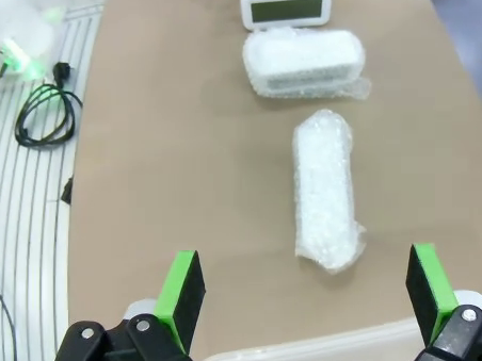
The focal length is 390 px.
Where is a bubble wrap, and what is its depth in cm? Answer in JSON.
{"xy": [327, 230], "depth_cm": 36.8}
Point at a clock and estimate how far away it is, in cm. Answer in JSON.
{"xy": [283, 0], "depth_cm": 55.2}
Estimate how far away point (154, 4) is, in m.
0.633
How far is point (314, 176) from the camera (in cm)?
40.0
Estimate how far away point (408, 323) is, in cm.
30.8
